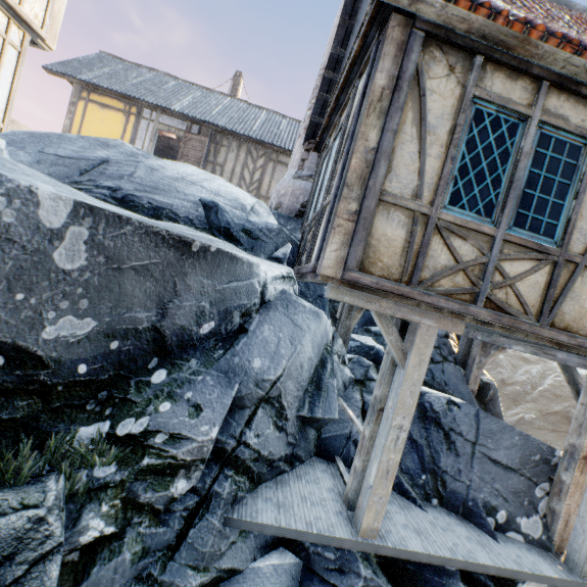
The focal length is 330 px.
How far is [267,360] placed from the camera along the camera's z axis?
4.28 m

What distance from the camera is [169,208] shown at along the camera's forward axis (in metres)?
5.02

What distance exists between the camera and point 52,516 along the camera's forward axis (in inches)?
93.9

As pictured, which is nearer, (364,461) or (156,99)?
(364,461)

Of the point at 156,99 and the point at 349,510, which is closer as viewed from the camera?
the point at 349,510

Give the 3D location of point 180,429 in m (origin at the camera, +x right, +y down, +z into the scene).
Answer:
(-1.15, 1.38, 3.29)

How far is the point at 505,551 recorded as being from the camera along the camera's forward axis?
457cm

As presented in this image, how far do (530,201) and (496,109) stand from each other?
1145 millimetres

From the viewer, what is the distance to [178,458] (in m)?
3.23

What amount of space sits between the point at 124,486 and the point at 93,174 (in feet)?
14.1

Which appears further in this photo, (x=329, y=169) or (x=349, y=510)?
(x=329, y=169)

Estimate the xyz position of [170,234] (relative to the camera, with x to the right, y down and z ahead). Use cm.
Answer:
(-119, -57, 317)

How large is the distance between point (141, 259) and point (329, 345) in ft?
12.0

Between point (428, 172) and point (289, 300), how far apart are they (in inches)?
101

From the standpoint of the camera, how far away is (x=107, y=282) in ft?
9.52

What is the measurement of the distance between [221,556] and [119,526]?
4.61ft

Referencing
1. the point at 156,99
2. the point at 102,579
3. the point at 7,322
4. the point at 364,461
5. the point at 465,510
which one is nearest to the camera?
the point at 7,322

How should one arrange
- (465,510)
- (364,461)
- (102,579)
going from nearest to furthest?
(102,579) < (364,461) < (465,510)

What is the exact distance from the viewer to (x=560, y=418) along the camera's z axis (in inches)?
877

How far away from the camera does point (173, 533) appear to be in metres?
3.45

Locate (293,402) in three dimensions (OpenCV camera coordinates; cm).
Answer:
(0, 159, 471)

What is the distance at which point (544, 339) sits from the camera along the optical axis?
4171mm

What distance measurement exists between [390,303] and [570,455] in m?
4.07
